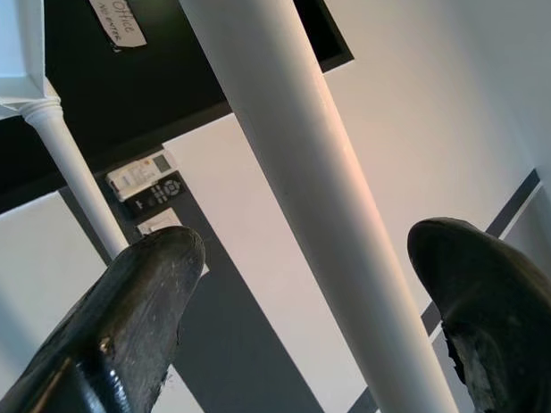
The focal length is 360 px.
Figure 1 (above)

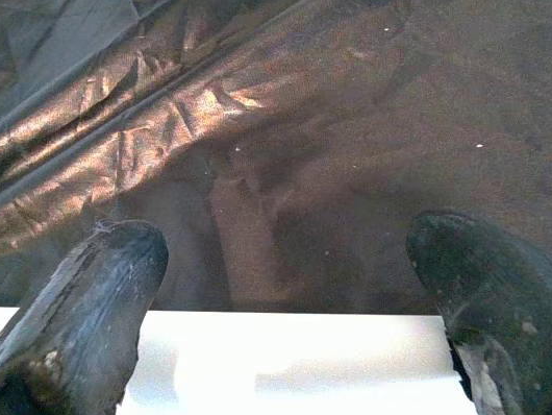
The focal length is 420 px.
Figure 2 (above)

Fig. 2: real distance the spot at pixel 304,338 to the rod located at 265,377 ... 13 millimeters
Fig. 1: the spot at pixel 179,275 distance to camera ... 81 millimeters
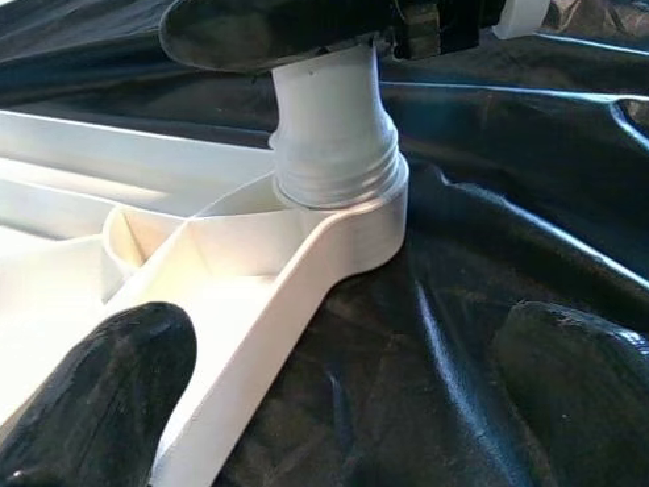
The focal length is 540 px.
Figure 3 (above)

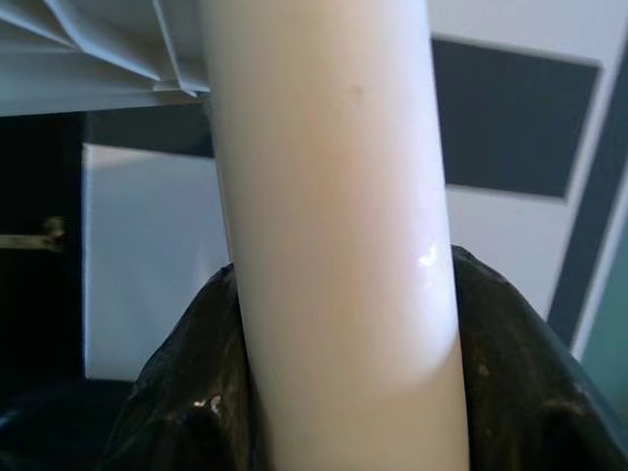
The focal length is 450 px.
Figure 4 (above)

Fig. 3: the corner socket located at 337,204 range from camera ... 191 millimeters
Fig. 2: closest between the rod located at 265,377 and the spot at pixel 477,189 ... the rod located at 265,377
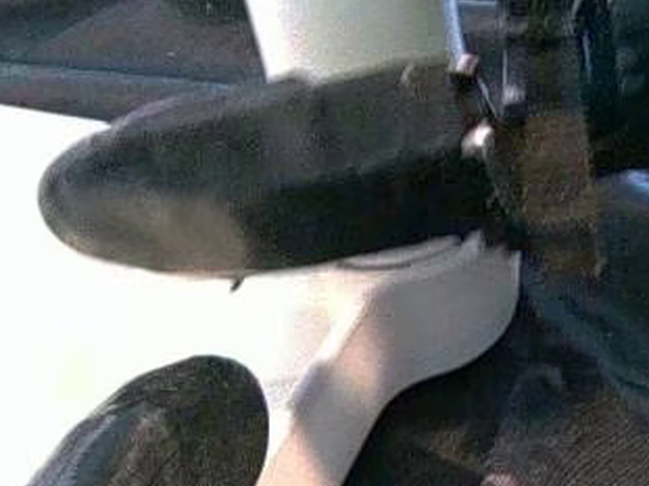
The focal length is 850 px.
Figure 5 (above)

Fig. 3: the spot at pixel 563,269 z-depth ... 187 millimeters
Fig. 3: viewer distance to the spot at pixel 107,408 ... 68 millimeters
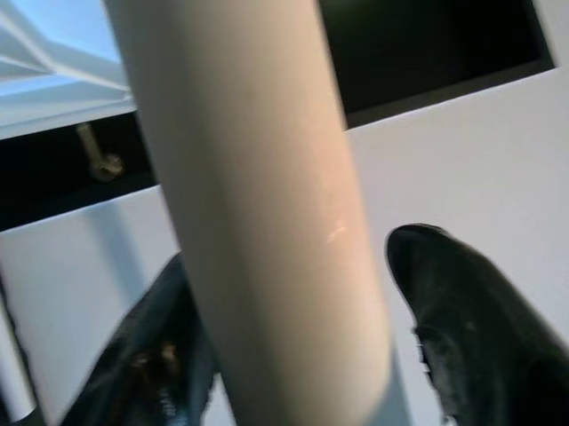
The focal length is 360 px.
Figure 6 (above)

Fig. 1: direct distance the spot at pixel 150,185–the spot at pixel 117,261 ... 751 millimeters
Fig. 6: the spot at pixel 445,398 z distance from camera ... 69 millimeters
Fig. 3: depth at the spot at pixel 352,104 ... 174 millimeters
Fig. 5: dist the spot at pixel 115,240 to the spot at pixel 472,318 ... 88 millimeters
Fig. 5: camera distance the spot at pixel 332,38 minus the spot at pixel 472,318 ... -48 millimeters
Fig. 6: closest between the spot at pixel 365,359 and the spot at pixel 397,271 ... the spot at pixel 365,359
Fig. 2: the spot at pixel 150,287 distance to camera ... 88 millimeters
